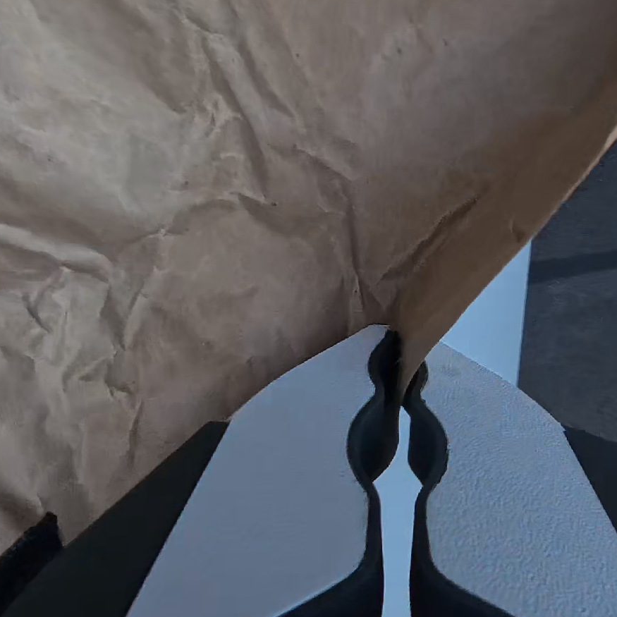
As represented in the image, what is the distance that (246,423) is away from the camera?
0.315ft

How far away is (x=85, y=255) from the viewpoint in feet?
0.58

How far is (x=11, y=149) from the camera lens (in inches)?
6.45

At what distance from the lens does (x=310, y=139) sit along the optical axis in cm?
17.1

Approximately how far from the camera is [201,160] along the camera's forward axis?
0.573 feet

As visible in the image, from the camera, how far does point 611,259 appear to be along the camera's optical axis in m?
0.54

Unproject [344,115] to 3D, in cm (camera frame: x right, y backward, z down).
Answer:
(1.2, -16.7, -5.2)

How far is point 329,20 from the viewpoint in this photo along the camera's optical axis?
6.37 inches

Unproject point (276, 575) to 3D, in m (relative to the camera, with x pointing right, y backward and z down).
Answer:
(-0.003, -0.068, 0.033)

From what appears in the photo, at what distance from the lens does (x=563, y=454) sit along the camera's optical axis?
0.268 feet

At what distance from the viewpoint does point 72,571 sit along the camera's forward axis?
7.2 cm
